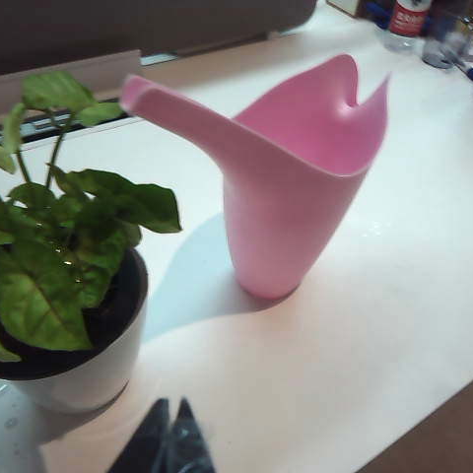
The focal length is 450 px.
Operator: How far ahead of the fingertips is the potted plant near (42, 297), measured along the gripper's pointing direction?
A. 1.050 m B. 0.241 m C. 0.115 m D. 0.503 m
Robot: C.
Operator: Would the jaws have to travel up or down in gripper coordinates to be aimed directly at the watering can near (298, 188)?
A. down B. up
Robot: A.
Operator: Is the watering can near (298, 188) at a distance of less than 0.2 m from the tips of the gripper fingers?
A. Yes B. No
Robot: B.
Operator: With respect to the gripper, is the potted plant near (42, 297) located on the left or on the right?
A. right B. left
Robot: B.
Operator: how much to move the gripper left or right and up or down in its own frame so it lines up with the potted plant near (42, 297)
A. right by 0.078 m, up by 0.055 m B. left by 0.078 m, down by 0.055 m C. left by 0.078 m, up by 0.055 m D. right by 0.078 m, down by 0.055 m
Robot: B.
